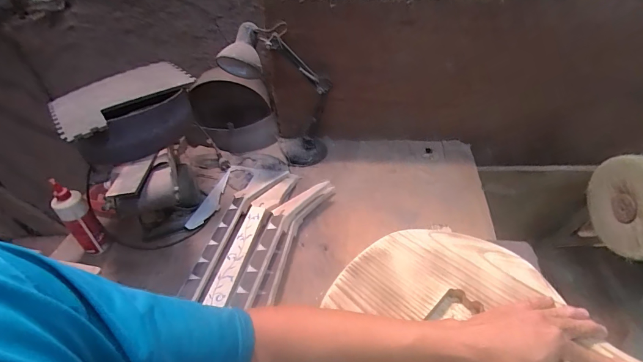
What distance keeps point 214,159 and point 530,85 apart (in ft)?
3.456

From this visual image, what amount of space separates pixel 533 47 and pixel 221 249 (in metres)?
1.018

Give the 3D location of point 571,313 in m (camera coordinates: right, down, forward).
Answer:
(0.293, 0.156, 0.411)

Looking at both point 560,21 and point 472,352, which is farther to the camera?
point 560,21

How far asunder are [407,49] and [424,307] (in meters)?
0.748

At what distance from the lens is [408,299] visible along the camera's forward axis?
0.454 metres

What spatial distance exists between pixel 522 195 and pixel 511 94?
36.9 cm

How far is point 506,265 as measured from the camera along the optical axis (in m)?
0.484

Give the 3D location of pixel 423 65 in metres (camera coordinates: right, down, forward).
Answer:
(0.300, -0.338, 1.029)

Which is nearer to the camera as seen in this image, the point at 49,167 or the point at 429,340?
the point at 429,340

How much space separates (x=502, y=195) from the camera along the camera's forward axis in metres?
1.272

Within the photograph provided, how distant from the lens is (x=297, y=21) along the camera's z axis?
93.0 cm

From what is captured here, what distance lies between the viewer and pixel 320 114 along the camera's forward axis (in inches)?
48.58

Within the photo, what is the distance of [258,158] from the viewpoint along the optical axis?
3.982 ft

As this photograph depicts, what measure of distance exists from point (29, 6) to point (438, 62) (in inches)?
50.34

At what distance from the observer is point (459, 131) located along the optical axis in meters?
1.283

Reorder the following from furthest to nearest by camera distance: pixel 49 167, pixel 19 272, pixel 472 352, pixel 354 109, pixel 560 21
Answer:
pixel 49 167 → pixel 354 109 → pixel 560 21 → pixel 472 352 → pixel 19 272

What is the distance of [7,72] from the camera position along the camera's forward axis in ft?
4.105

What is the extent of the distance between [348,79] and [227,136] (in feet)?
1.469

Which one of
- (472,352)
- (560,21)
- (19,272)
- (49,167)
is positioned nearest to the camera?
(19,272)

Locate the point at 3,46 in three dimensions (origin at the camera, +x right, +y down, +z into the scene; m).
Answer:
(-1.107, -0.467, 1.221)

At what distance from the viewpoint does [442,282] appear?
18.53 inches

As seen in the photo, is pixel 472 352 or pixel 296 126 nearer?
pixel 472 352
